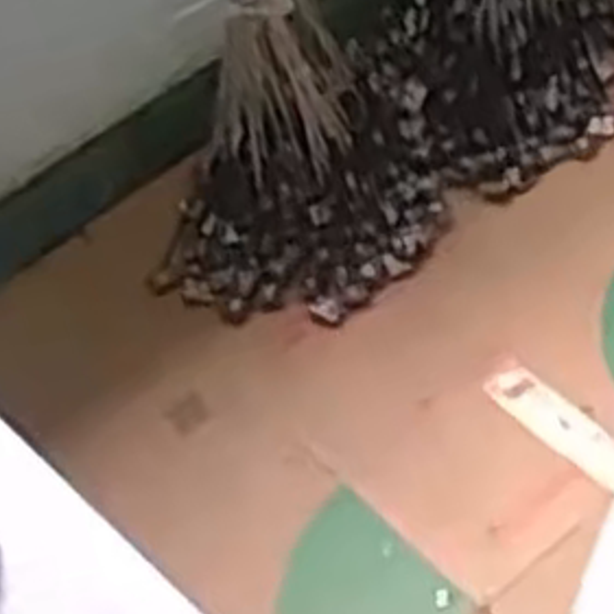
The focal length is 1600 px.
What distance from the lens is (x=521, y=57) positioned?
181.2 cm

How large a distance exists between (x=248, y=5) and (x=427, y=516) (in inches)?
20.92

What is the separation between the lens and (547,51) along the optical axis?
1832 millimetres

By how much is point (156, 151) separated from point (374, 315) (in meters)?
0.331

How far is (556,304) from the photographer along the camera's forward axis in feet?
5.643

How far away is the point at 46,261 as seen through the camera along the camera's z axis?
1865mm

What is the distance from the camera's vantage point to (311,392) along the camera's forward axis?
169.8cm

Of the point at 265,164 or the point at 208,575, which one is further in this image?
the point at 265,164

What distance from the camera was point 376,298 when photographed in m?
1.762

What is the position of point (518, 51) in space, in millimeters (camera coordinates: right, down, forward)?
(243, -292, 1805)

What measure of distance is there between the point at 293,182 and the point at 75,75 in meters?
0.277

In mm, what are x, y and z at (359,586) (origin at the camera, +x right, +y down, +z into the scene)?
(49, 256, 1493)

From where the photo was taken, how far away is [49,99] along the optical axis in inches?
69.06

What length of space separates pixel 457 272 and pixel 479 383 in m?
0.143

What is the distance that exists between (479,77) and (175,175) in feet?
1.214

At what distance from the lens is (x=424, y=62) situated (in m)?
1.921

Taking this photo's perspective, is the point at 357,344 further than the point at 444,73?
No

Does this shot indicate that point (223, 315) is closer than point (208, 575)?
No

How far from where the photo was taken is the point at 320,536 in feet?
4.904

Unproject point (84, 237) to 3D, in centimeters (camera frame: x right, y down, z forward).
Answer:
(-25.8, -8.2, 186.8)

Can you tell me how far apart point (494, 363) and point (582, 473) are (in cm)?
16.7
